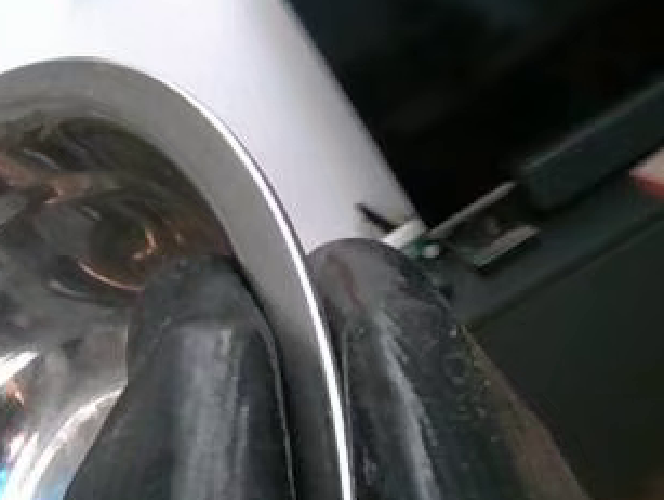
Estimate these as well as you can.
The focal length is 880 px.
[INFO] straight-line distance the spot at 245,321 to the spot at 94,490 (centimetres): 1.9
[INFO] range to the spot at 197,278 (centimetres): 8.0
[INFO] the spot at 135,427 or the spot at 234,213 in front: spot at 135,427
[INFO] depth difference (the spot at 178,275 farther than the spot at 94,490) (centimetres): 2.1
